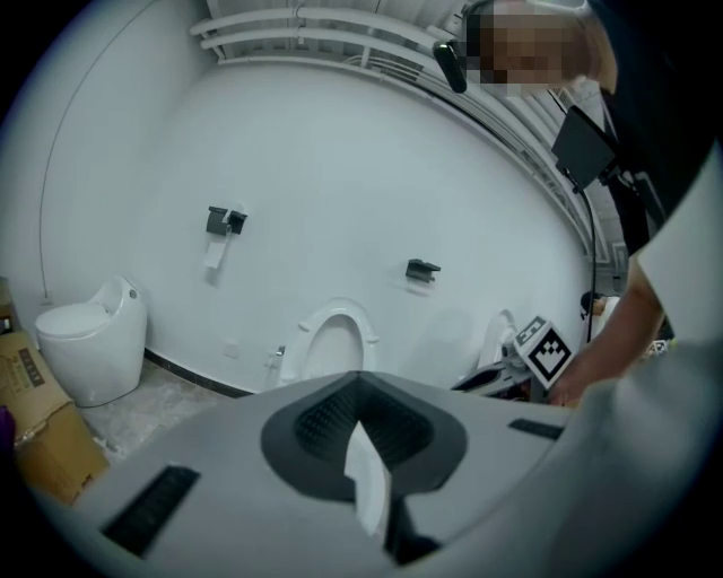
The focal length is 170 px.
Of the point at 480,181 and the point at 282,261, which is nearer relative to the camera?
the point at 282,261

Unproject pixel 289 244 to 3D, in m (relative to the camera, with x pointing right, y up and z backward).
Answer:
(-0.377, 0.238, -0.860)

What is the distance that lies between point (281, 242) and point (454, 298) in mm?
1141

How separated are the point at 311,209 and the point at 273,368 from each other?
0.932 metres

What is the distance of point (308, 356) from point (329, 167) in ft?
3.271

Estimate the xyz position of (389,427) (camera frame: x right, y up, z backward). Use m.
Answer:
(0.015, -0.074, -0.075)

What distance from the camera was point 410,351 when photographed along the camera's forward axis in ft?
3.421

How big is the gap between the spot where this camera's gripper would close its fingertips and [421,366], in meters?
1.147

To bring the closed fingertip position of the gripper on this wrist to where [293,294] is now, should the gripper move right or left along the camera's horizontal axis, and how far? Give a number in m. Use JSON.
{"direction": "left", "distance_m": 0.368}

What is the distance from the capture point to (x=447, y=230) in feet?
3.426

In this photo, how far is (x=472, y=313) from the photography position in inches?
44.45

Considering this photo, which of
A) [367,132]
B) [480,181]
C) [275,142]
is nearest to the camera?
[275,142]

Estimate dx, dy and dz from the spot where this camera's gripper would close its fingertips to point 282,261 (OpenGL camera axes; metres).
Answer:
(-0.420, 0.200, -0.749)

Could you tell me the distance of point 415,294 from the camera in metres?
1.022

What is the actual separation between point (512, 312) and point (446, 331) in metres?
0.790

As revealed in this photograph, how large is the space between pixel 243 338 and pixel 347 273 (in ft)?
2.292

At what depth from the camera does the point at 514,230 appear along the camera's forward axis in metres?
1.201

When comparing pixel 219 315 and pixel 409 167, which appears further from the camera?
pixel 409 167

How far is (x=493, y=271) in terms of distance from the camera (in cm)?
115.2

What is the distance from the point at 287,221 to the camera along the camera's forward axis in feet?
2.783

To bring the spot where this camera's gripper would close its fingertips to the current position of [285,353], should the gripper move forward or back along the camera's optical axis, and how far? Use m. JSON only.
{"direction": "forward", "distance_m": 0.429}

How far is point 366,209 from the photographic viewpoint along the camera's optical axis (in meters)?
0.928

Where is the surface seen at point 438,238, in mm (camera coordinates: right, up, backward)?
(514, 328, -1033)

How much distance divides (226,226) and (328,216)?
534mm

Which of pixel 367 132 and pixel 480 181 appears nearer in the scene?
pixel 367 132

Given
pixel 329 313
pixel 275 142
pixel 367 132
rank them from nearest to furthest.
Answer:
pixel 329 313 < pixel 275 142 < pixel 367 132

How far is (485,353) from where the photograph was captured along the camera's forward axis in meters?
0.816
